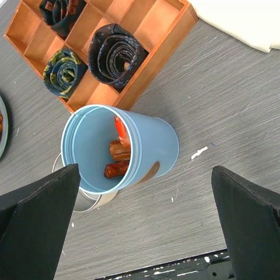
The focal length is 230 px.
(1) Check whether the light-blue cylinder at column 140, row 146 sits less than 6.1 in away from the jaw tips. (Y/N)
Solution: Y
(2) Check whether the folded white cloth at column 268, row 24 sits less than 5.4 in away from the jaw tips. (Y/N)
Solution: N
